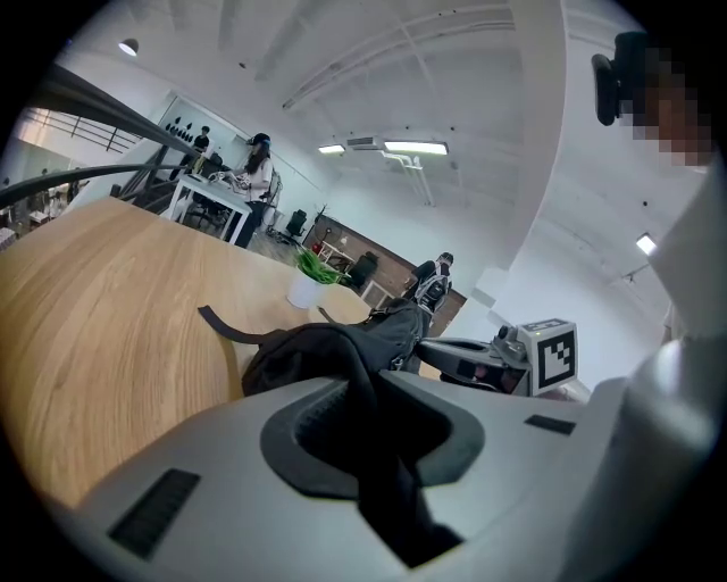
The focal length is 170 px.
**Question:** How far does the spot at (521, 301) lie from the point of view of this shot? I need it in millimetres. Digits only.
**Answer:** 2161

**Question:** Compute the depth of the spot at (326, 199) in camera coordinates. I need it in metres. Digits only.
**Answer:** 5.282

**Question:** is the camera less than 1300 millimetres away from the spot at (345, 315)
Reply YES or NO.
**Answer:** YES

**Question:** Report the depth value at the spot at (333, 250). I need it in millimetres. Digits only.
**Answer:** 3920

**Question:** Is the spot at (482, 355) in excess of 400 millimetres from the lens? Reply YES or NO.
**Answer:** NO

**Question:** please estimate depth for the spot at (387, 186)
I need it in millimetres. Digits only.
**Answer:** 4019

